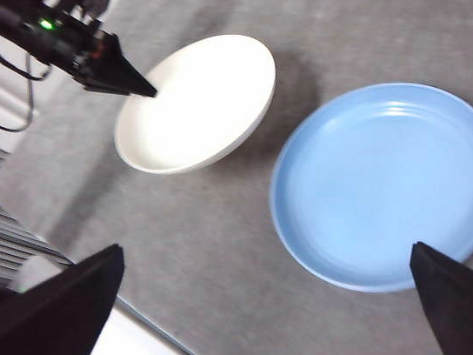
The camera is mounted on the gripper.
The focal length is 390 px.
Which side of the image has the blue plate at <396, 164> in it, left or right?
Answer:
right
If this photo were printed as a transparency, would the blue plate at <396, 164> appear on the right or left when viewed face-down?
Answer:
left
